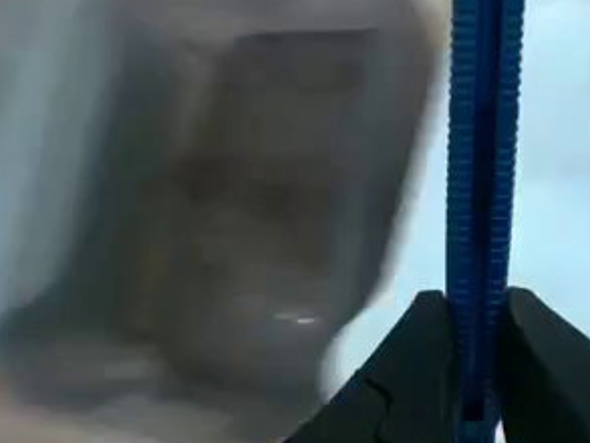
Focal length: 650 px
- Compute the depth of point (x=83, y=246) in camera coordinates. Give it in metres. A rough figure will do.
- Depth: 0.36 metres.
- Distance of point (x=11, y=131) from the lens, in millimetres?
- I'd say 404 millimetres.
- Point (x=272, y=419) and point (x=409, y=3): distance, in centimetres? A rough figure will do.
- Close to 19 centimetres.
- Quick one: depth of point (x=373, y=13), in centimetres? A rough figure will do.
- Looks like 30 centimetres.
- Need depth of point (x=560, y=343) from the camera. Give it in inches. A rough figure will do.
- Depth: 3 inches.
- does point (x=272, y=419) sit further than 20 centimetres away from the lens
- Yes.
